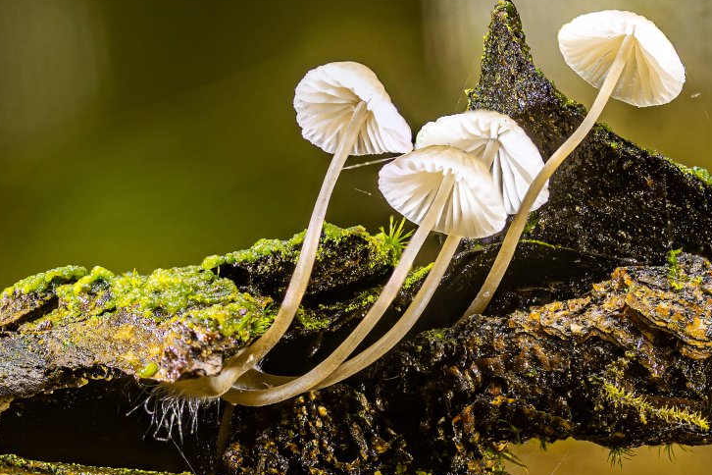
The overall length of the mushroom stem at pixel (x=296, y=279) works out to 0.031 m.
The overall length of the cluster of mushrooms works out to 0.061 m.
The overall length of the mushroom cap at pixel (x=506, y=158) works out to 0.014 m.
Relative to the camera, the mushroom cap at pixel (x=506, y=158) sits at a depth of 0.086 m.
